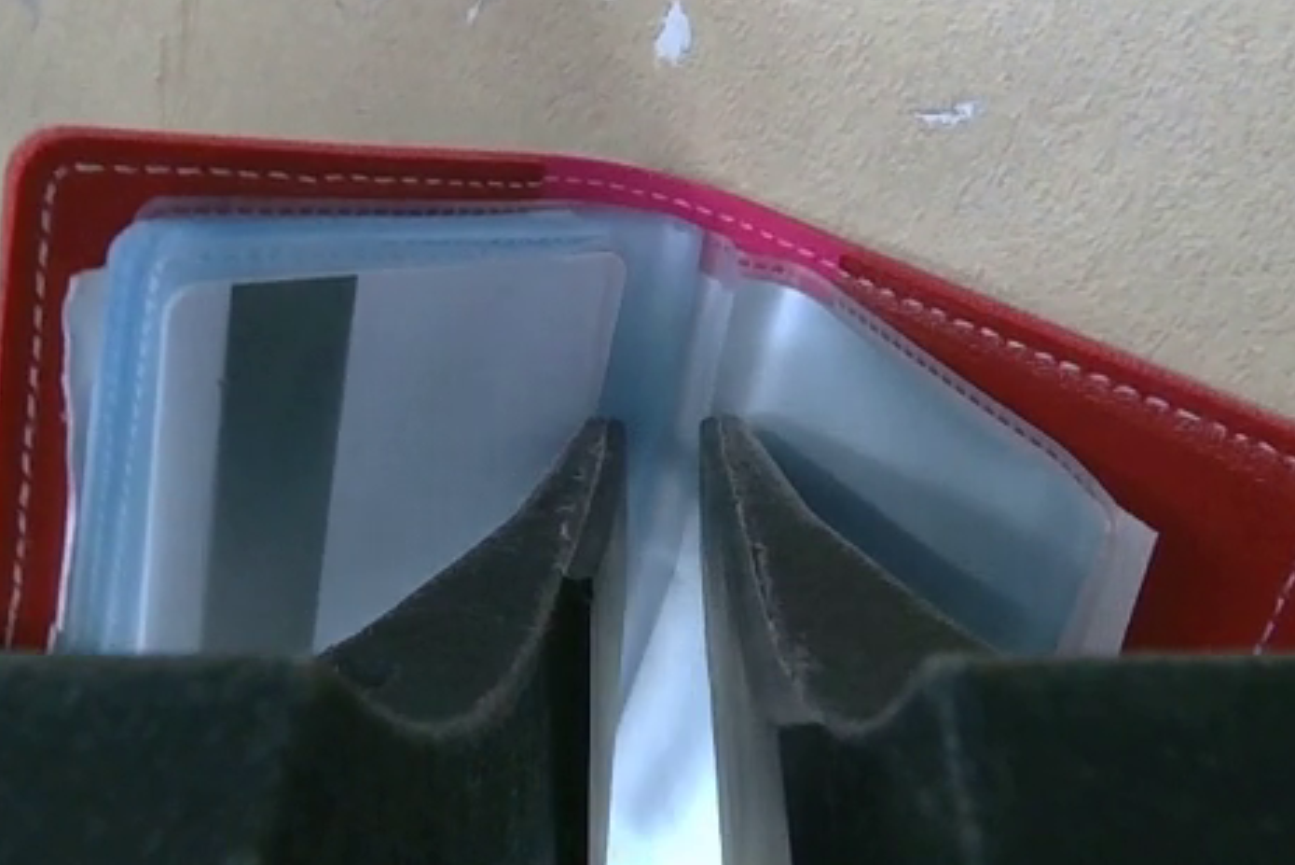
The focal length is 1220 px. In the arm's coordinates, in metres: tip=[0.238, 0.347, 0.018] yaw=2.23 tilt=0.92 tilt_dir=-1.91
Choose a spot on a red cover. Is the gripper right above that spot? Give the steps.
Red cover: pixel (1248, 491)
Where the gripper would land: (675, 436)
Offset right in the image ~ 0.066 m
Offset up in the image ~ 0.003 m
Image right, in the arm's axes = (cos(yaw), sin(yaw)) = (cos(2.23), sin(2.23)) = (-0.612, 0.790)
Image up, in the arm's axes = (-sin(yaw), cos(yaw)) = (-0.790, -0.612)
Move = offset right * image right + offset up * image up = 0.066 * (-0.612, 0.790) + 0.003 * (-0.790, -0.612) = (-0.043, 0.050) m
Goal = tip + move = (0.238, 0.347) + (-0.043, 0.050) = (0.195, 0.397) m
Distance to move = sqrt((-0.043)**2 + 0.050**2) = 0.066 m
Lined up (within 0.02 m)? 0.066 >= 0.02, so no
